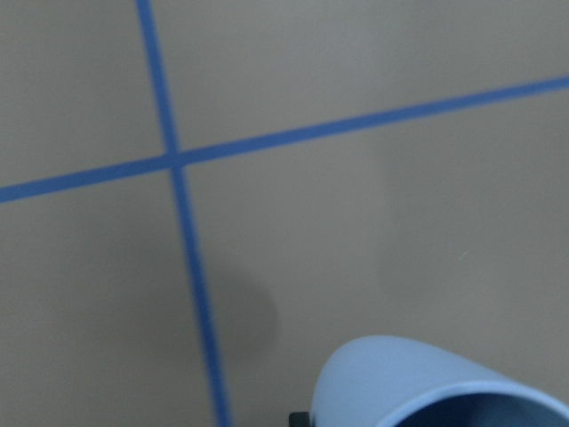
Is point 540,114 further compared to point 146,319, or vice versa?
point 540,114

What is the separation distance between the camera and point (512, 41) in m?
0.33

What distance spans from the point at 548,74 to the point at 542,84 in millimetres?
12

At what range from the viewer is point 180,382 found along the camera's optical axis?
0.27m

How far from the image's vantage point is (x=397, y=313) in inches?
11.41

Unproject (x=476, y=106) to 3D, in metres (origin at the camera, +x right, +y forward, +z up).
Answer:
(0.147, 0.317, 0.084)

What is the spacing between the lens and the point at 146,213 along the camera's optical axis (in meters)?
0.27

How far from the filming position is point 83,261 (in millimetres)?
266

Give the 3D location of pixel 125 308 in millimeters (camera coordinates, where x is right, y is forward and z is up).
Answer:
(-102, 266, -59)

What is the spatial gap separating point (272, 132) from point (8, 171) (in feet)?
0.57

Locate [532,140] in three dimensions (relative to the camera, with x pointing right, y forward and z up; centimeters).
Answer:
(19.3, 32.1, 5.8)

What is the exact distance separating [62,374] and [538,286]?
13.22 inches

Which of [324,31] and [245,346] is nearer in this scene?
[245,346]

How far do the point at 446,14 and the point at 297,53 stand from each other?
0.412ft

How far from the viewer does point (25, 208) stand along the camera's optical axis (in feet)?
0.87

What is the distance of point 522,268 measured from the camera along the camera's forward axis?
308 mm

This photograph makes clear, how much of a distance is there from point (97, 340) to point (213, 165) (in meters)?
0.14

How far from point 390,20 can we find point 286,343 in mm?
250

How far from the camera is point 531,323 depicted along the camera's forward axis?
12.01 inches

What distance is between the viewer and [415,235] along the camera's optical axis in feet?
0.98

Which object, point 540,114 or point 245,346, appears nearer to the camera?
point 245,346
